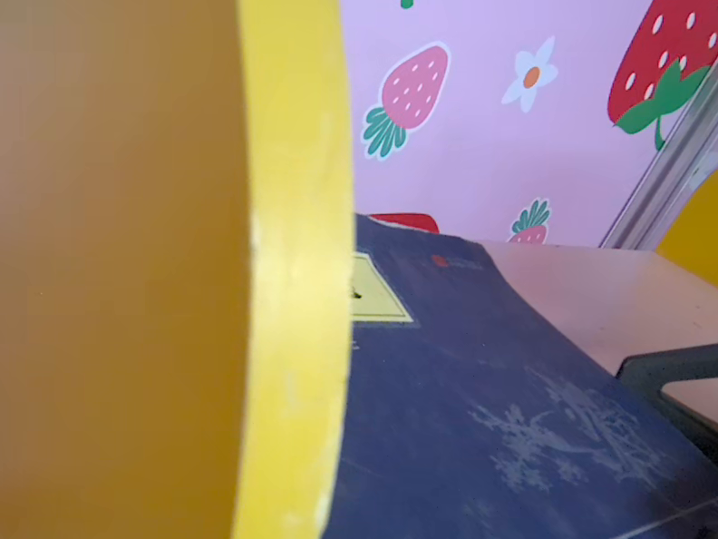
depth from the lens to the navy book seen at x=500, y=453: 0.17 m.
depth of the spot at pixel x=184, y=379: 0.06 m.
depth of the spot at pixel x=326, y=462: 0.06 m.
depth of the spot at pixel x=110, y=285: 0.08 m.
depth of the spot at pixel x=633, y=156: 0.82 m.
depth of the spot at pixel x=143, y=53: 0.07 m.
